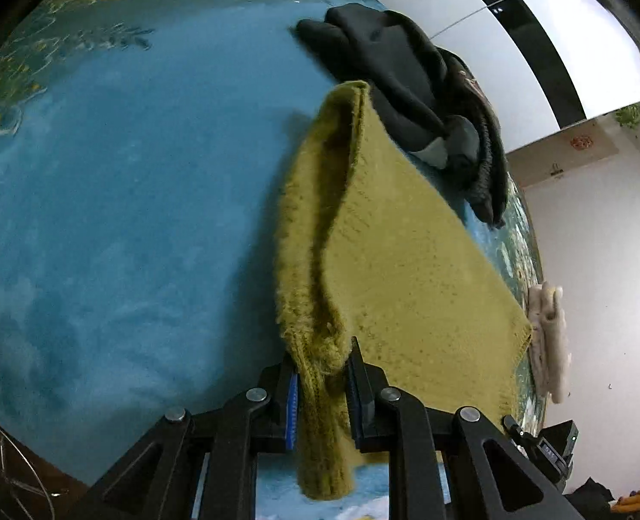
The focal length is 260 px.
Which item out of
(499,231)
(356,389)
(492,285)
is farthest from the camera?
(499,231)

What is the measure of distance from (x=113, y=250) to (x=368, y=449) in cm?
13.1

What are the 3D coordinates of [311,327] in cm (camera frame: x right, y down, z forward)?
(-0.4, 2.9, 10.9)

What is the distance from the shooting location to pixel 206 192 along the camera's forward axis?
0.134m

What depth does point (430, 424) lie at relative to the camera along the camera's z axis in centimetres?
6.0

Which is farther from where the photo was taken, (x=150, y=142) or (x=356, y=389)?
(x=150, y=142)

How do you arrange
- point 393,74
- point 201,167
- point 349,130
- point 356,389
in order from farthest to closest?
point 393,74
point 349,130
point 201,167
point 356,389

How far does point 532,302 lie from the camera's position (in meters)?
0.533

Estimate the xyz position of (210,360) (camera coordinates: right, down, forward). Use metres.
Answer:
(-0.050, 0.045, 0.106)

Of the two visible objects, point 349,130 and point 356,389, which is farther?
point 349,130

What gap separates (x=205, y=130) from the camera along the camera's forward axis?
144 mm

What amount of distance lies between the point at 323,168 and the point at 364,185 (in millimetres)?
30

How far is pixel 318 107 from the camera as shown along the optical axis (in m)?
0.220

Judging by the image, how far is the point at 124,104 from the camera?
0.366ft

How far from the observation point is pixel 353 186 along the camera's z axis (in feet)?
0.515

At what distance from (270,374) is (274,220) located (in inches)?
3.53

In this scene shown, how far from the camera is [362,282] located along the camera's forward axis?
0.514ft

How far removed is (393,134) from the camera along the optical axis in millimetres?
296

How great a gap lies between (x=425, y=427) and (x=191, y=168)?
0.530 ft

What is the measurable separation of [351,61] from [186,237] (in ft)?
0.935

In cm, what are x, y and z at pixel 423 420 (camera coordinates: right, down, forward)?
(3.0, 4.6, 6.2)

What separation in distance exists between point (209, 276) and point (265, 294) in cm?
3.1

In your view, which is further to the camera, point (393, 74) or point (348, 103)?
point (393, 74)
